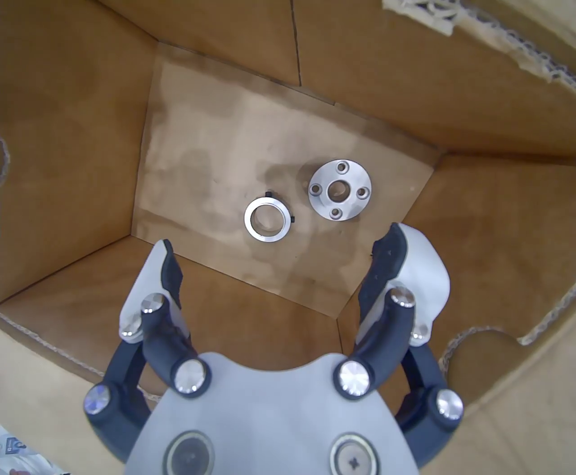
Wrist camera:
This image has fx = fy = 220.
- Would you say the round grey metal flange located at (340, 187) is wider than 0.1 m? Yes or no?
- No.
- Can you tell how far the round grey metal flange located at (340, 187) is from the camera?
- 20.2 cm.
